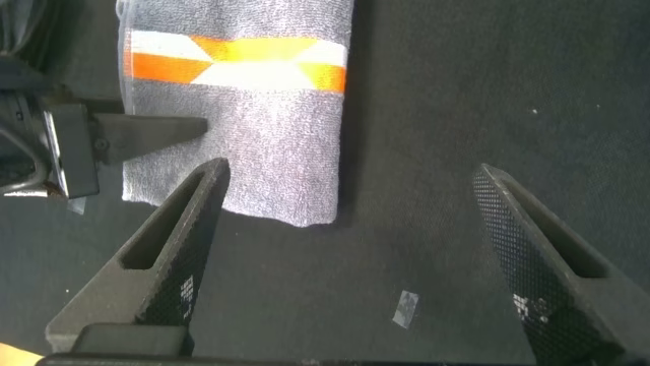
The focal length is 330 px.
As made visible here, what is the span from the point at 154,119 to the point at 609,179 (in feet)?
1.023

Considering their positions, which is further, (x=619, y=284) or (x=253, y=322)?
(x=253, y=322)

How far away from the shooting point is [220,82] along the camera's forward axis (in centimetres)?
23.1

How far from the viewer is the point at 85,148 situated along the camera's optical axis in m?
0.181

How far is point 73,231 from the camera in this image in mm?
319

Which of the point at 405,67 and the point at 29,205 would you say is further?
the point at 29,205

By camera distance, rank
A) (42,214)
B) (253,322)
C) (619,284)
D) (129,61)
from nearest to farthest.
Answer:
(619,284) → (129,61) → (253,322) → (42,214)

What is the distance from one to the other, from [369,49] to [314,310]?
214 mm

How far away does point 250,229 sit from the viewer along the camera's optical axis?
27.8cm

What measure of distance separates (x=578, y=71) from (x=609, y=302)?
214 mm

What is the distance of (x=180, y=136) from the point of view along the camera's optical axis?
0.749ft

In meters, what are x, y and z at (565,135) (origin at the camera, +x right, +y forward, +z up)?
(0.169, 0.228, 0.036)

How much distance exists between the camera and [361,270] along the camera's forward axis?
267 mm

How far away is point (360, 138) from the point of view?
0.834 ft

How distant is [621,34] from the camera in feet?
0.707

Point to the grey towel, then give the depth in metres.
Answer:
[264, 122], 0.227 metres

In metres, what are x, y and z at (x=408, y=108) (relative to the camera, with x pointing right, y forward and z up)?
(0.064, 0.245, 0.058)

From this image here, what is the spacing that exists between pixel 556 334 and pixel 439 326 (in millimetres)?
201
